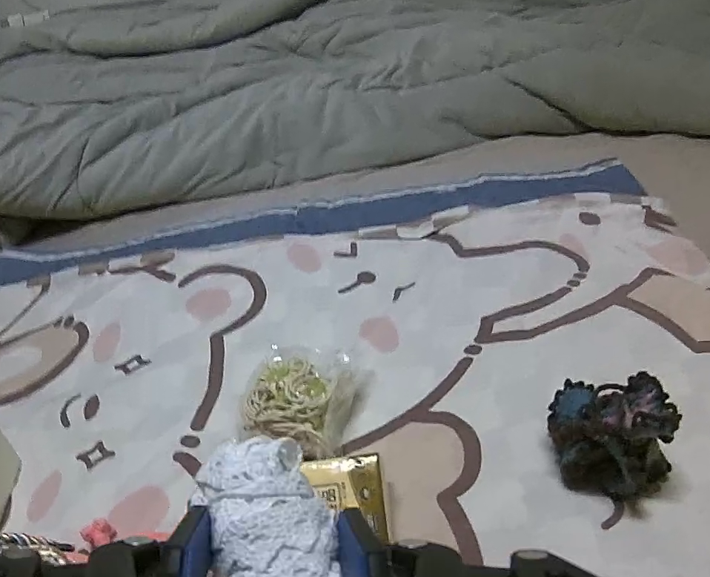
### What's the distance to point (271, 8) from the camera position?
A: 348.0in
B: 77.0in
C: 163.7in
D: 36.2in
D: 36.2in

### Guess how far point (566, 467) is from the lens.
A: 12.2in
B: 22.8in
A: 12.2in

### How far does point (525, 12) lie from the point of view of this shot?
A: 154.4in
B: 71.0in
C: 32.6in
C: 32.6in

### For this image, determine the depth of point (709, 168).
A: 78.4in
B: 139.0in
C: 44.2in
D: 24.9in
D: 24.9in

